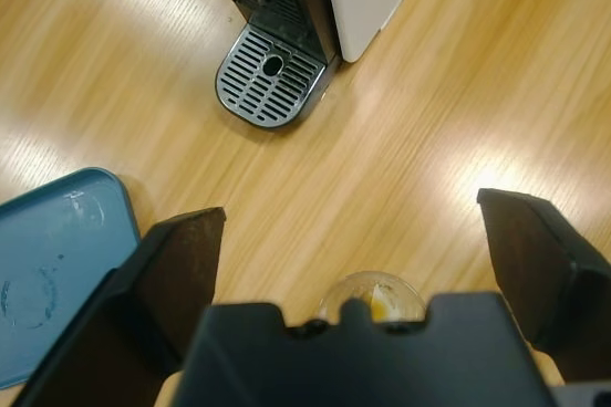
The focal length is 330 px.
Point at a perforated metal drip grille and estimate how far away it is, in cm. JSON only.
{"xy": [268, 77], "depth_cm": 27.8}
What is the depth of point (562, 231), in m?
0.083
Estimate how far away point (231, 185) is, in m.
0.299
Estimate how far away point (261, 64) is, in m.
0.279
